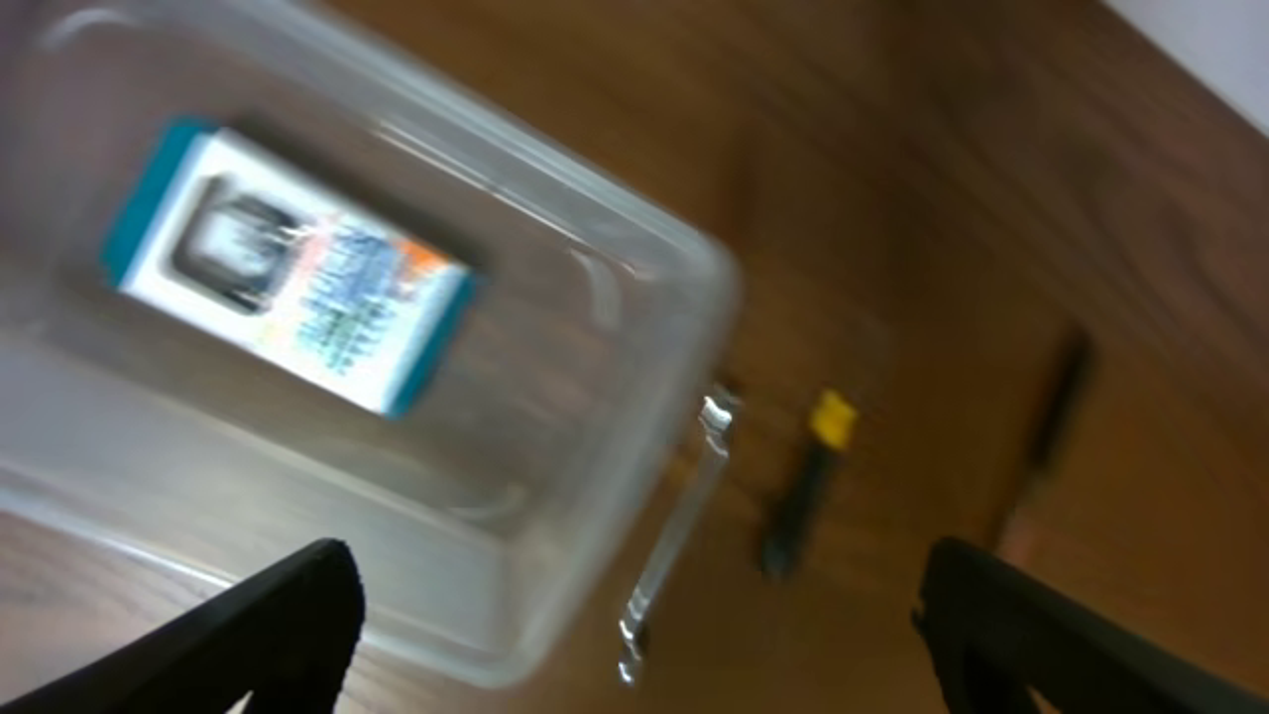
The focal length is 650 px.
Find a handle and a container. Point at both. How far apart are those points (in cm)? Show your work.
Handle: at (720, 407), depth ~ 34.2 cm
Container: at (183, 455), depth ~ 30.2 cm
Offset in the image plane ~ 26.1 cm
Depth offset = 34.2 - 30.2 = 4.0 cm
Total distance = sqrt(offset in the image plane**2 + depth offset**2) = sqrt(26.1**2 + 4.0**2) = 26.4 cm
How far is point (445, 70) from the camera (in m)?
0.304
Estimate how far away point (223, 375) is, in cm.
30.2
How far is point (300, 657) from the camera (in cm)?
8.1
